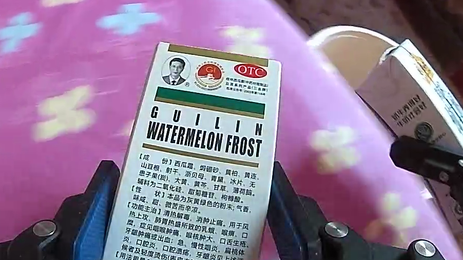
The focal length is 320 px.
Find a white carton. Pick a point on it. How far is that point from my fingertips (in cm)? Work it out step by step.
Where the fingertips would meet: at (189, 176), depth ≈ 13.1 cm
White carton: at (181, 255), depth ≈ 8.5 cm
Ahead = object depth − fingertip depth = 8.5 − 13.1 = -4.6 cm
Right of the fingertips ≈ -0.2 cm
Down from the fingertips ≈ 1.3 cm
Total distance = √(ahead² + right² + down²) = √((-4.6)² + (-0.2)² + 1.3²) = 4.8 cm
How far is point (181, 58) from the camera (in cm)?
11.9
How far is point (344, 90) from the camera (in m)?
0.24
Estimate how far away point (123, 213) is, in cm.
9.1
